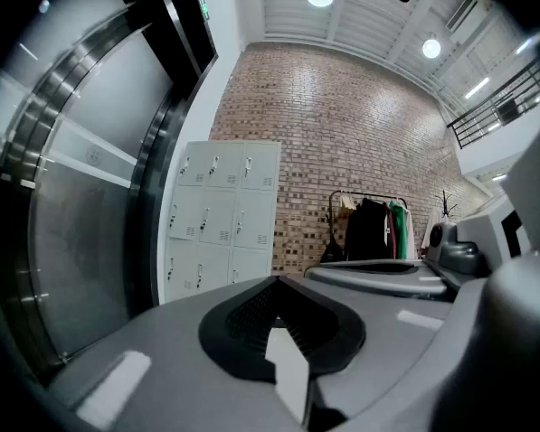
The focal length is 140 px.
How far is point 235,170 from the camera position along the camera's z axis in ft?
3.50

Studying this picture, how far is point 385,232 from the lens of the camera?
98.8 centimetres

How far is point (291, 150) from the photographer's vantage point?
1517 millimetres

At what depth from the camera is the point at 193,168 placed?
1.07 metres

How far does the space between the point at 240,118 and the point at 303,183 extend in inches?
48.19

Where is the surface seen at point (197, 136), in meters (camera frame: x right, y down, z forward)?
(-0.812, -0.879, 1.296)

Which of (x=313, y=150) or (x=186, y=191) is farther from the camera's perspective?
(x=313, y=150)

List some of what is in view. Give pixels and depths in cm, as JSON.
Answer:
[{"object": "lockers", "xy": [222, 220], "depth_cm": 102.1}]

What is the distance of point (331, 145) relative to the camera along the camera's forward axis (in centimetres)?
152.5

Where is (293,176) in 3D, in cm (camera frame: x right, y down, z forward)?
(26.3, -44.4, 148.4)

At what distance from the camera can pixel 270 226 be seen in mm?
1013

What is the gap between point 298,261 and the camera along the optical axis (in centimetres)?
138.6

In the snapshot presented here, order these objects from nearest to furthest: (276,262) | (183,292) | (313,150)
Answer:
1. (183,292)
2. (276,262)
3. (313,150)

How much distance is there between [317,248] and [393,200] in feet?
4.16

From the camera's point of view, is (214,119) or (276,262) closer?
(276,262)

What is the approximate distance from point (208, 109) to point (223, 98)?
0.51m

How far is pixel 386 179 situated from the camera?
4.873 feet

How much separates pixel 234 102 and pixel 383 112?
2.52 m
